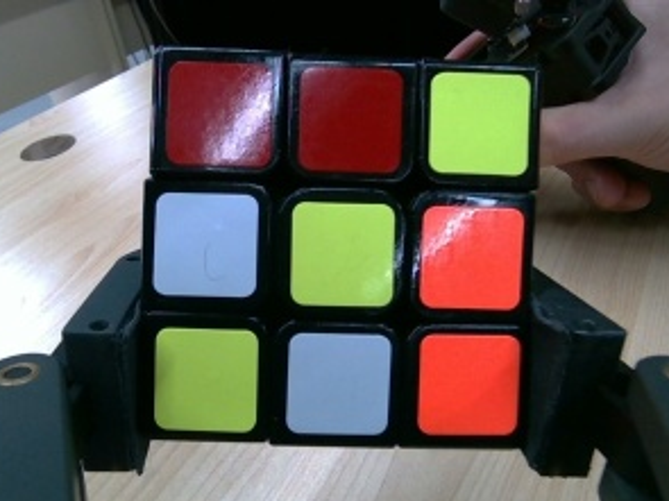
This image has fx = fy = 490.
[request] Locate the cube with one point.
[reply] column 341, row 245
